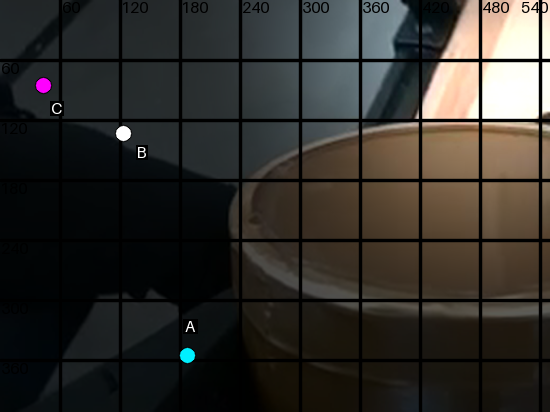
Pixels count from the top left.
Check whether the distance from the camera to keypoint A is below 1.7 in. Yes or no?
no
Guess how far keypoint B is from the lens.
approximately 67.3 in
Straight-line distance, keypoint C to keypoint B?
approximately 14.2 in
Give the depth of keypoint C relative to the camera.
approximately 75.9 in
